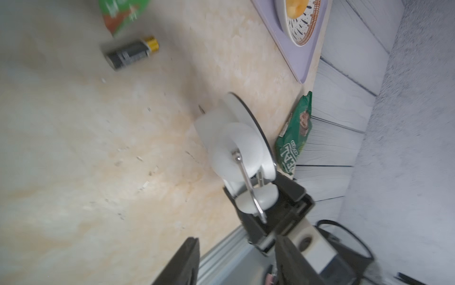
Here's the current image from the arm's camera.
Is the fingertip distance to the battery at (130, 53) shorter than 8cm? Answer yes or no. No
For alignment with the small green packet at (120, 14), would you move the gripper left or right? left
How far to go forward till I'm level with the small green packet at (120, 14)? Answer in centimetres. 8.2
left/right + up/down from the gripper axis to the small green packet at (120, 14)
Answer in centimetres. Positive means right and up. (-8.1, 11.8)
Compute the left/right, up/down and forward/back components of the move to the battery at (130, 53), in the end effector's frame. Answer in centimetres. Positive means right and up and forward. (-9.4, 9.7, 10.7)
